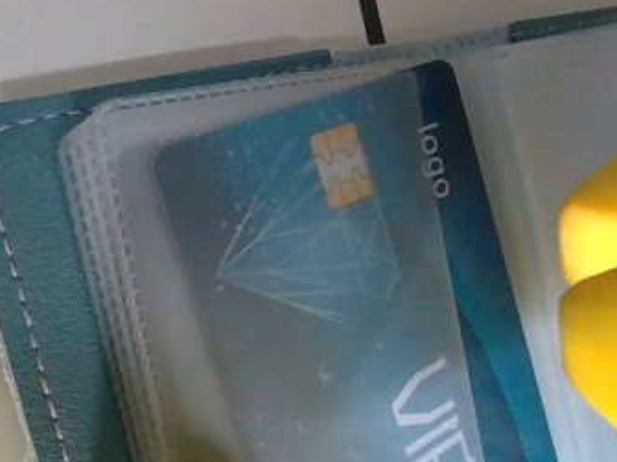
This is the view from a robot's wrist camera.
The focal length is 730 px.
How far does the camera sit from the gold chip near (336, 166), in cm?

10.5

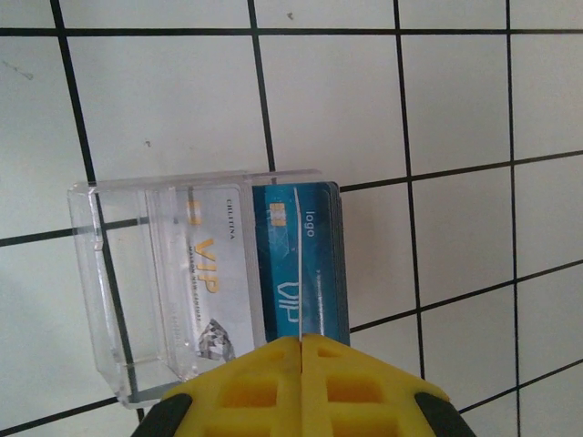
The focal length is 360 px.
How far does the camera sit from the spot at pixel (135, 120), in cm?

19.3

